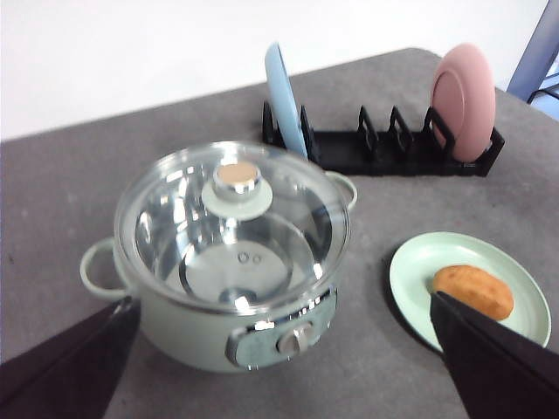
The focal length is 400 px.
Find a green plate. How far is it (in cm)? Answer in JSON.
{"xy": [430, 252], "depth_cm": 58.2}
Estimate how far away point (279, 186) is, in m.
0.50
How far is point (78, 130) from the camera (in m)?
0.73
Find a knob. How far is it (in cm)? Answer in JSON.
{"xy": [293, 342], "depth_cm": 37.0}
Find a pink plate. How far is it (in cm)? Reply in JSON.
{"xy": [463, 96], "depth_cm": 62.6}
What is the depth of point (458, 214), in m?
0.65
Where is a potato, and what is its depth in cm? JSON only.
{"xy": [466, 283], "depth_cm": 49.1}
